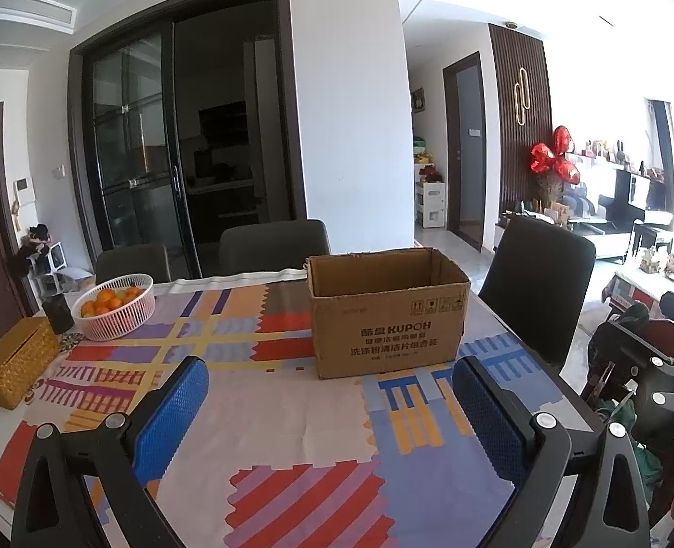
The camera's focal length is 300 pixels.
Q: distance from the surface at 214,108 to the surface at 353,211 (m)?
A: 2.68
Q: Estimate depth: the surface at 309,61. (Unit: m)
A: 1.21
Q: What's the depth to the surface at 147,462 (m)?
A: 0.06
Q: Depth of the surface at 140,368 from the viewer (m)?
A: 0.46
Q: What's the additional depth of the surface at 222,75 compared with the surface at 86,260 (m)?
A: 1.27
